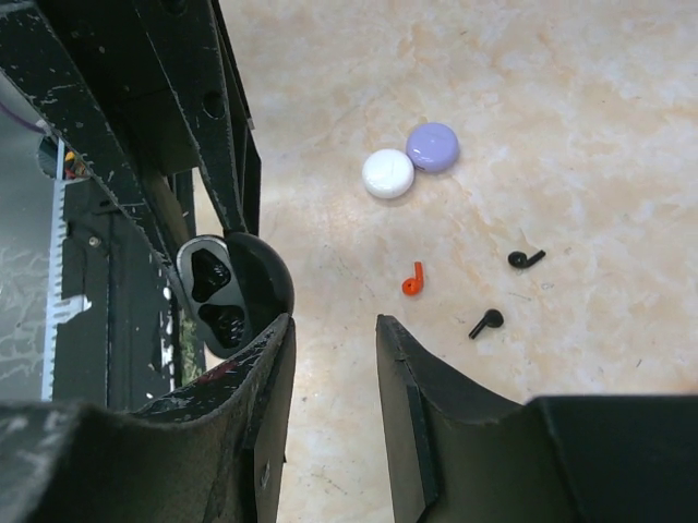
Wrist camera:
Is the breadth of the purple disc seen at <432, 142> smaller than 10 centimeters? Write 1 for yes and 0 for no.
1

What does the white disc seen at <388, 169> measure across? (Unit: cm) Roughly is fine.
About 5 centimeters.

